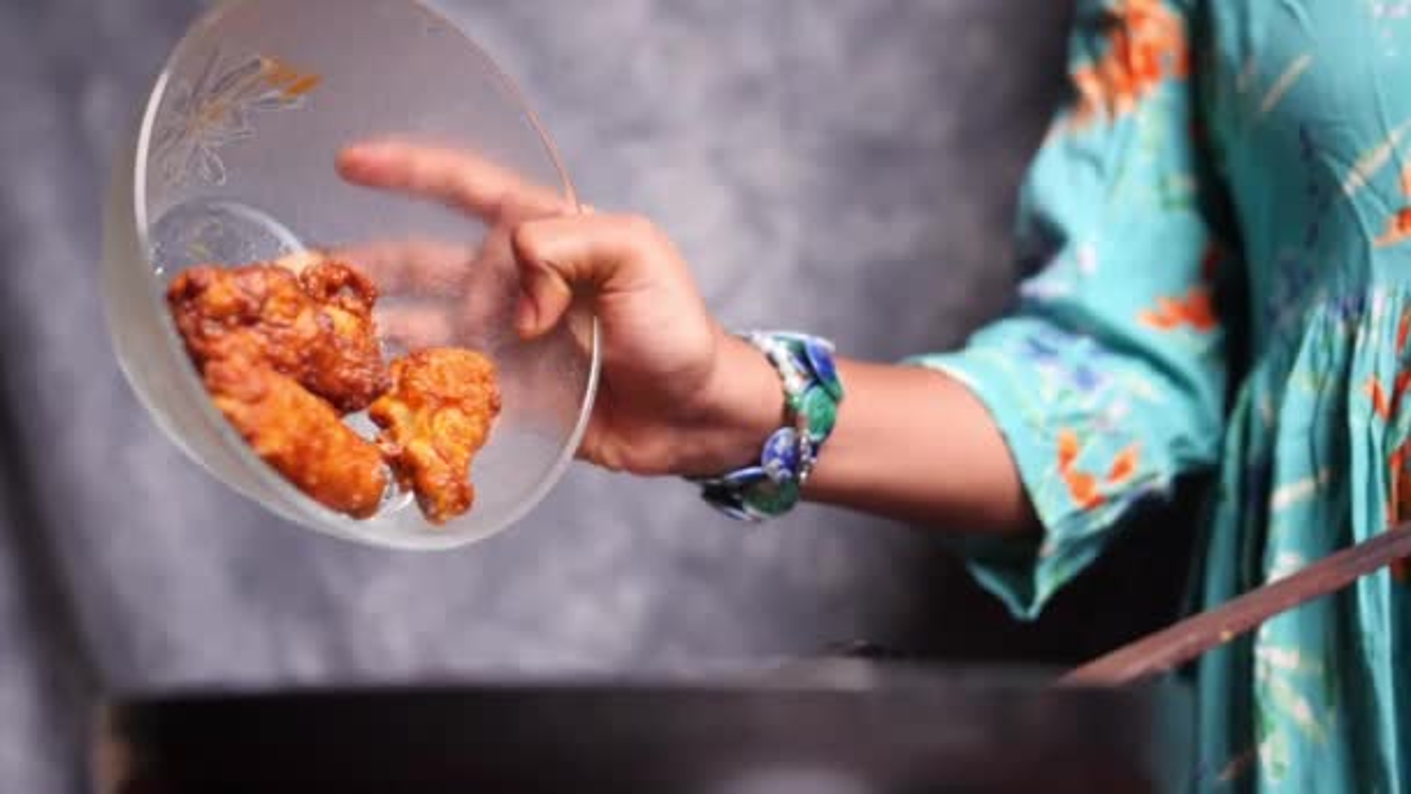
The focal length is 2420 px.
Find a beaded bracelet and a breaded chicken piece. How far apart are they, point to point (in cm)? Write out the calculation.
Beaded bracelet: at (787, 439), depth ≈ 83.7 cm
Breaded chicken piece: at (286, 326), depth ≈ 70.3 cm
Offset in the image plane ≈ 15.4 cm
Depth offset = 83.7 − 70.3 = 13.4 cm
Straight-line distance = √(offset in the image plane² + depth offset²) = √(15.4² + 13.4²) = 20.4 cm
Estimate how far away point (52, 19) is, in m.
1.086
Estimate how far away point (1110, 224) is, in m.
0.901
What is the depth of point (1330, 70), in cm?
80.3
